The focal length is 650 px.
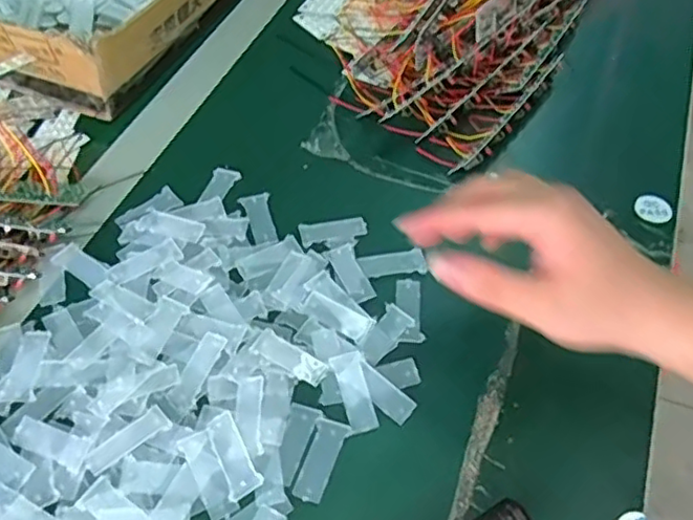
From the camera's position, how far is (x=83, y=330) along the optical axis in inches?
16.53

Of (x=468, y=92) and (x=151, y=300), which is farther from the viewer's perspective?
(x=468, y=92)

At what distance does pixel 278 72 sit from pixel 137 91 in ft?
0.409

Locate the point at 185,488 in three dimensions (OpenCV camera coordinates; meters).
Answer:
(-0.090, 0.126, 0.362)

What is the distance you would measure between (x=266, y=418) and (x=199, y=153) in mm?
240

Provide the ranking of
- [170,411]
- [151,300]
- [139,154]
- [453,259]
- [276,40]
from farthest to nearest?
[276,40] > [139,154] > [151,300] > [170,411] > [453,259]

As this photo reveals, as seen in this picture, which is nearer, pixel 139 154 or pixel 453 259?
pixel 453 259

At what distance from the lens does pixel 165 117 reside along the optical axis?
553 mm

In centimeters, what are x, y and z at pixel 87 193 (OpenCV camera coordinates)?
(-19.3, -5.0, 48.6)

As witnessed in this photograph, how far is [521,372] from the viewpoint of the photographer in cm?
41.6

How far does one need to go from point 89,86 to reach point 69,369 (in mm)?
247

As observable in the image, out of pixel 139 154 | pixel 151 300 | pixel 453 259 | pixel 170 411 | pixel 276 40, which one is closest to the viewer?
pixel 453 259

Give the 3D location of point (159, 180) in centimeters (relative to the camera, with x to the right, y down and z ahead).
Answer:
(-14.5, -6.1, 50.7)

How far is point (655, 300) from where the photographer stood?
0.333 meters

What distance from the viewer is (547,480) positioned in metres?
0.378

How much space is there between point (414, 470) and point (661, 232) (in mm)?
268

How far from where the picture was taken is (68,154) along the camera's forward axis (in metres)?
0.524

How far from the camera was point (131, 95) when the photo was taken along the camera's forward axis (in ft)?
1.840

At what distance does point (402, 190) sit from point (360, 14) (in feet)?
0.727

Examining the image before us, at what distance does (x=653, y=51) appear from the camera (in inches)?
24.23

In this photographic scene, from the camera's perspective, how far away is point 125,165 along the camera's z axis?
0.517 metres

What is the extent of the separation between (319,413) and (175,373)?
9.2cm
